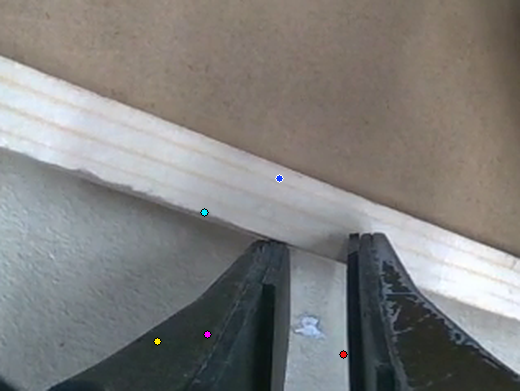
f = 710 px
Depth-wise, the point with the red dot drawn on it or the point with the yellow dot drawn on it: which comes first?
The point with the yellow dot drawn on it.
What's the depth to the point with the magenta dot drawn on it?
About 9.5 cm.
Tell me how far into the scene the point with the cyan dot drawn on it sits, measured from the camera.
About 15.3 cm.
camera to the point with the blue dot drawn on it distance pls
About 15.7 cm.
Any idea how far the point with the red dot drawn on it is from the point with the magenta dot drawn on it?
About 8.5 cm.
